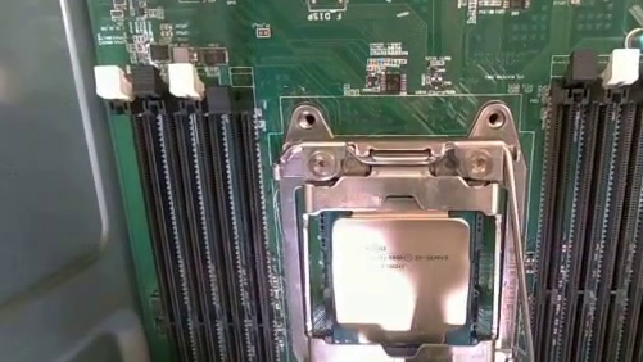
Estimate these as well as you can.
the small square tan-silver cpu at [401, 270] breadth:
4.2 cm
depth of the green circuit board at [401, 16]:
14.1 cm
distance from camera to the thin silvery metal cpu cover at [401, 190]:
15.0 cm
